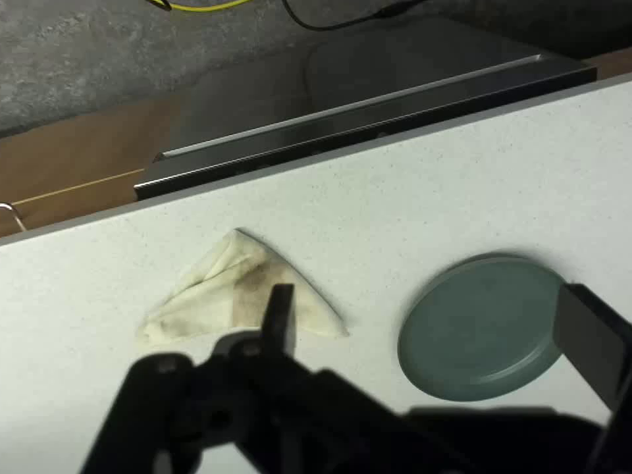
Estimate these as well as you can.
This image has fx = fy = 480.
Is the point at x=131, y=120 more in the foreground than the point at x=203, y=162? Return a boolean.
False
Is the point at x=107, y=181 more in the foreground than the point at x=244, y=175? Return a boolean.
False
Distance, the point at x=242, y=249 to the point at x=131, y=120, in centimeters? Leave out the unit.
64.9
